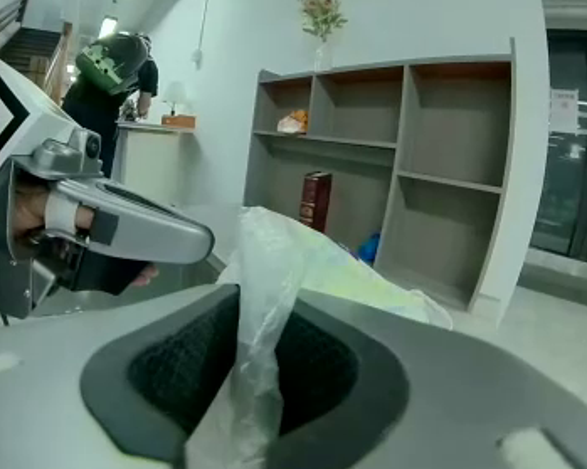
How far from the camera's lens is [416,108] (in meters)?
0.622

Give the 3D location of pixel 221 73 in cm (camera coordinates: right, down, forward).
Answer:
(-44.4, -100.6, 133.2)

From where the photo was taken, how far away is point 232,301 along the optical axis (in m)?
0.096

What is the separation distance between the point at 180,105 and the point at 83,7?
3.278 m

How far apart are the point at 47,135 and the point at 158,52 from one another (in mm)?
3113

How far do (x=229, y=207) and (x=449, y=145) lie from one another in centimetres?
85.4

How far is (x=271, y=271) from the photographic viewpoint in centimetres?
9.6

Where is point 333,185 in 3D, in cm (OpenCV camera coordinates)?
(14.7, -17.1, 90.4)

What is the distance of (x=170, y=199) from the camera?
4.610 feet

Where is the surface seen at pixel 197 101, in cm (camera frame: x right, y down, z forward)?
(-69.2, -94.8, 157.6)

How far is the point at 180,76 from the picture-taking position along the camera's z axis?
1.756m

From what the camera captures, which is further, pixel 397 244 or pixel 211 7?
pixel 211 7

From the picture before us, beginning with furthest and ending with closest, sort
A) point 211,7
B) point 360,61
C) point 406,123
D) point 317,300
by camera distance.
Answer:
point 211,7 → point 360,61 → point 406,123 → point 317,300

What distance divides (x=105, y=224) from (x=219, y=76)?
1.620 metres

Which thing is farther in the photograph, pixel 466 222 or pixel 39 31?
pixel 39 31

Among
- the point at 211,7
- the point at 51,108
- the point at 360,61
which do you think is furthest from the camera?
the point at 211,7

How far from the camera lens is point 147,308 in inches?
3.04

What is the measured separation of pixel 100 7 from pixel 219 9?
3141 millimetres

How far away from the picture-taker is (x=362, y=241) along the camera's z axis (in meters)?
0.863

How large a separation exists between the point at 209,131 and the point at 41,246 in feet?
5.142

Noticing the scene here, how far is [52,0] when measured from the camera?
5.845 ft

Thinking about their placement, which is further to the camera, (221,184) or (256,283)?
(221,184)

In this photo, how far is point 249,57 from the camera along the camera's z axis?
113.3cm
